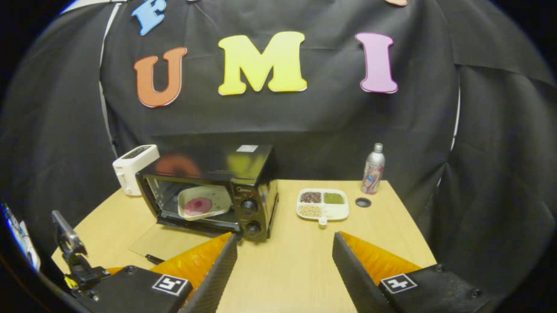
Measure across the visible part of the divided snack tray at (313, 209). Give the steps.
Physical size ≈ 16.0 cm
Opposite edges: (296, 207), (348, 207)
Size in pixels = 348 − 296 = 52 px
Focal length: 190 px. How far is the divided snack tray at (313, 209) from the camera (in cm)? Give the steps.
Distance = focal length × physical size ÷ size in pixels = 190 × 16.0 ÷ 52 = 58.5 cm
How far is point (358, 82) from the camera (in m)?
0.68
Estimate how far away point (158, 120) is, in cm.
82.5
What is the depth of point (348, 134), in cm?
76.5
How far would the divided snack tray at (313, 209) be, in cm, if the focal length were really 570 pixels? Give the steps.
Distance = focal length × physical size ÷ size in pixels = 570 × 16.0 ÷ 52 = 175.4 cm
